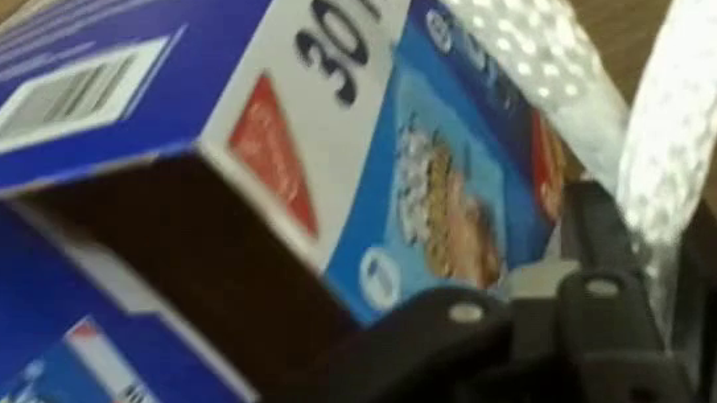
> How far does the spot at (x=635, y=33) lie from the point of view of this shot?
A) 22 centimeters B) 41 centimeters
B) 41 centimeters
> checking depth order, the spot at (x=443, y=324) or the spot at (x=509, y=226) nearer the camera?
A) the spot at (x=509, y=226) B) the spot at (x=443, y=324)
B) the spot at (x=443, y=324)
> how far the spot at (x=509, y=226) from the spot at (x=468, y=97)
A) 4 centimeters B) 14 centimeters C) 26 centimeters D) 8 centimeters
A) 4 centimeters
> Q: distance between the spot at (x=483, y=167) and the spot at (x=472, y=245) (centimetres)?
4 centimeters.
